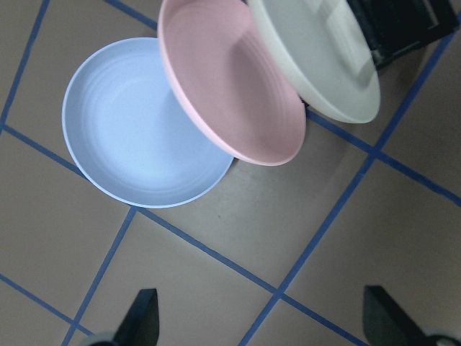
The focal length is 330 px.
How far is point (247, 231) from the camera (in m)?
0.474
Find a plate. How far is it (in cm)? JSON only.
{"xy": [133, 142], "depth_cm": 43.1}
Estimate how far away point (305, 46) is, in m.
0.337
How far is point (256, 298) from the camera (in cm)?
49.1
